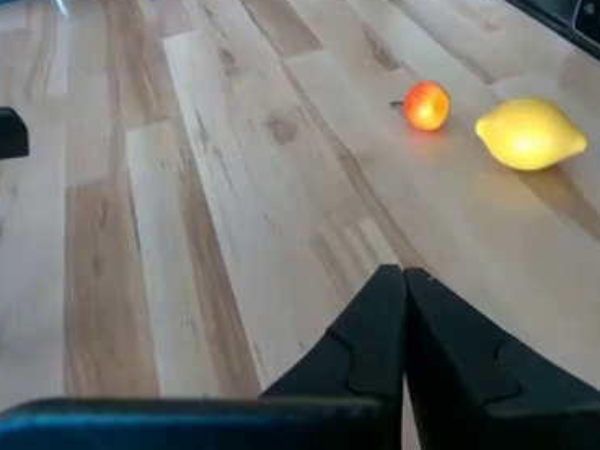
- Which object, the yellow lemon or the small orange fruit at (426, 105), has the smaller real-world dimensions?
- The small orange fruit.
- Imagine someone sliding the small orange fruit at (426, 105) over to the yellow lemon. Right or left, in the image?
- Right.
